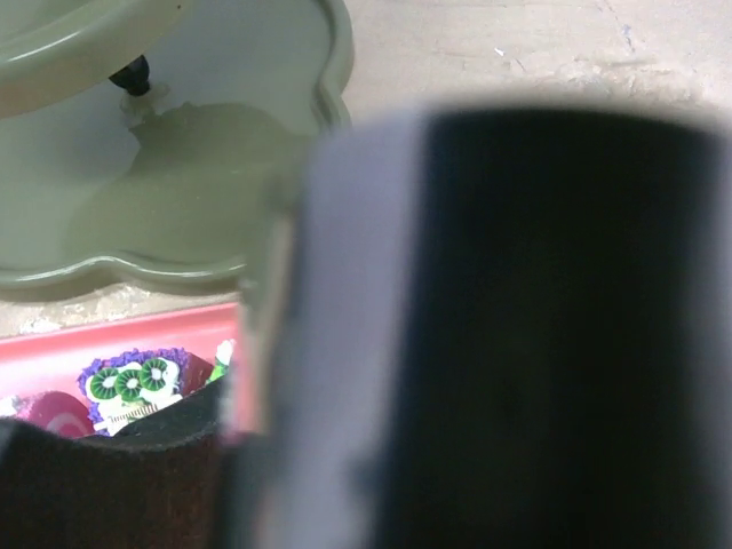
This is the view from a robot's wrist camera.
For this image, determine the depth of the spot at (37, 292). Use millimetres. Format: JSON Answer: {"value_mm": 259}
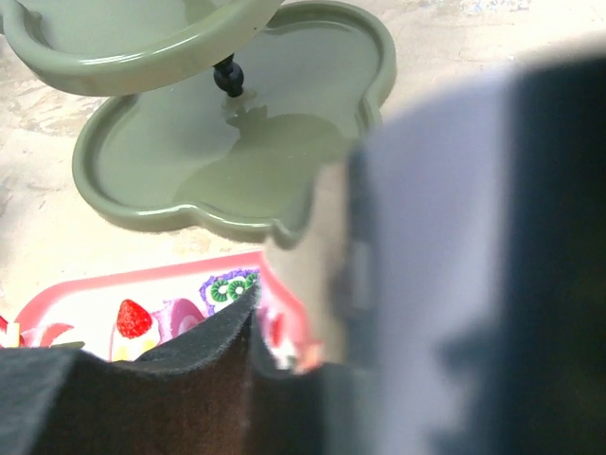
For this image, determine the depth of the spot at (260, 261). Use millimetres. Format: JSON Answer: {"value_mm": 275}
